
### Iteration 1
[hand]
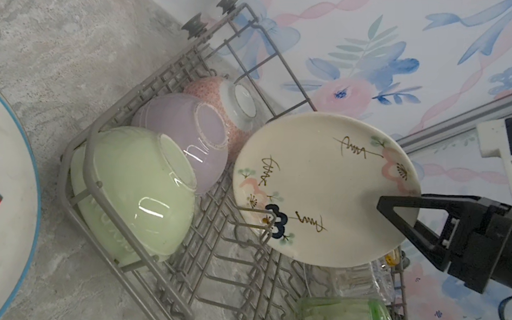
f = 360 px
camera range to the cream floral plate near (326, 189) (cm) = 47.7

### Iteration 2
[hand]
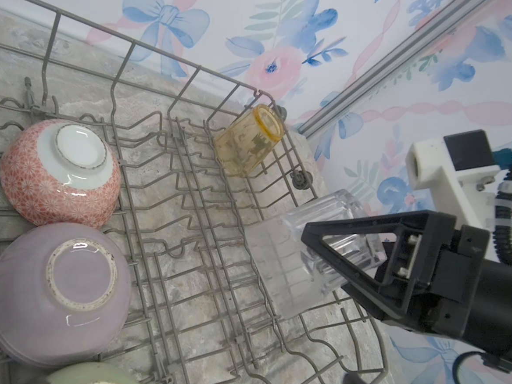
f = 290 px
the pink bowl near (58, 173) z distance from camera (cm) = 23.0

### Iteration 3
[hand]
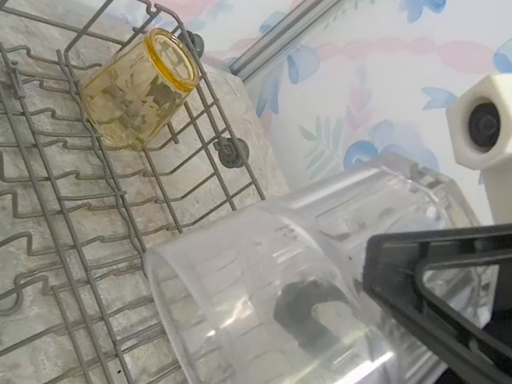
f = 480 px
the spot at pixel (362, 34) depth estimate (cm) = 76.9
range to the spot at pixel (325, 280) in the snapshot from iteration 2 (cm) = 24.1

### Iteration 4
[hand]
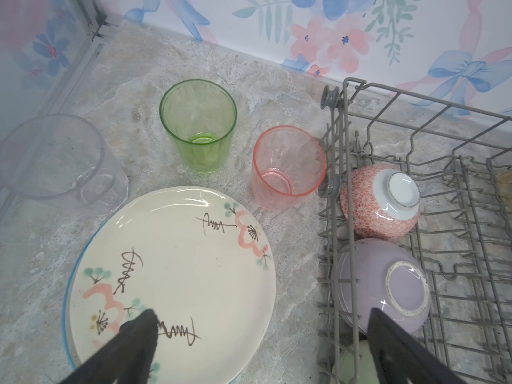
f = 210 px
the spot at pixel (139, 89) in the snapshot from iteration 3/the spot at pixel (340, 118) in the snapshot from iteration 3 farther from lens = spot at pixel (340, 118) in the snapshot from iteration 3
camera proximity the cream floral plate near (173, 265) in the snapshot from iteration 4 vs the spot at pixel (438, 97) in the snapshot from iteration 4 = cream floral plate near (173, 265) in the snapshot from iteration 4
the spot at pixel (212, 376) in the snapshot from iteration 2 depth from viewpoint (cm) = 31.4
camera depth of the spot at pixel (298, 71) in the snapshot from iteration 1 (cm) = 74.3
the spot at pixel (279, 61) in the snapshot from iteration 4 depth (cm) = 43.3
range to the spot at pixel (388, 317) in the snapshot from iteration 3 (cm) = 12.9
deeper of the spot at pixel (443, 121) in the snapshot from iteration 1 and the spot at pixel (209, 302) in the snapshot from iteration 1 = spot at pixel (443, 121) in the snapshot from iteration 1
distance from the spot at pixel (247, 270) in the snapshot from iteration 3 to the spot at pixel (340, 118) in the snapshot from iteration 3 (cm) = 68.7
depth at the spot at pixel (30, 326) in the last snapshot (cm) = 22.6
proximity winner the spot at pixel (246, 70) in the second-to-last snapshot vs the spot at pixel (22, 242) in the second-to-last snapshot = spot at pixel (22, 242) in the second-to-last snapshot
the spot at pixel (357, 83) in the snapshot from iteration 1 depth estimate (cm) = 80.6
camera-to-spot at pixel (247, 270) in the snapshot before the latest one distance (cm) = 12.8
